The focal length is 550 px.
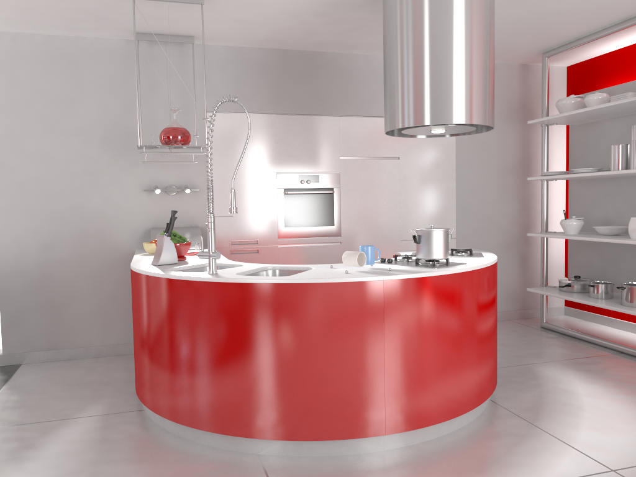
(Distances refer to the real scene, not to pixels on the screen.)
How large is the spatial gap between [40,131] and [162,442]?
277 centimetres

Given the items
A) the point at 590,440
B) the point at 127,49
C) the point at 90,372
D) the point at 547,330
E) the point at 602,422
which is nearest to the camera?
the point at 590,440

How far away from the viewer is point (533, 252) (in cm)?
573

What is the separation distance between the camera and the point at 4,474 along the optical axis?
2.57 meters

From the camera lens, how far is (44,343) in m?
4.45

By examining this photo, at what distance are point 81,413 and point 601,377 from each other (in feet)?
11.2

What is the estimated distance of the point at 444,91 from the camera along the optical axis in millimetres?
2981

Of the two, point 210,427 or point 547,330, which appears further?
point 547,330

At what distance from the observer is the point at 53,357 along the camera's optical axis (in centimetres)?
445

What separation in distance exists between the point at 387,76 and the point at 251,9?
1.26 metres

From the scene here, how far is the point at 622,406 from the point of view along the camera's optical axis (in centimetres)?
326

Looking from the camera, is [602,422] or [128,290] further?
[128,290]

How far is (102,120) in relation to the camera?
4.47 metres

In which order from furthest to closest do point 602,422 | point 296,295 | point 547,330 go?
point 547,330 → point 602,422 → point 296,295

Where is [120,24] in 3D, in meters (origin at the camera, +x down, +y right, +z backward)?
(-1.60, -1.48, -4.13)

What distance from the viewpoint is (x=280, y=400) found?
265 centimetres

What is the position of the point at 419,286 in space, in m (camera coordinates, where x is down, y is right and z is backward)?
(0.23, 0.50, -2.72)

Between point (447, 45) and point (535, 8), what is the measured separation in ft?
4.75

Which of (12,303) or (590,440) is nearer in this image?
(590,440)

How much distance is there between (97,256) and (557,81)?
4785mm

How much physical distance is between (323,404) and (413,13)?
2117mm

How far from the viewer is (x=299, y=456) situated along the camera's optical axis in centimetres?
269

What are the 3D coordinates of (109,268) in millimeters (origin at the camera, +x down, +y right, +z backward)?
(244, -1723, -4554)
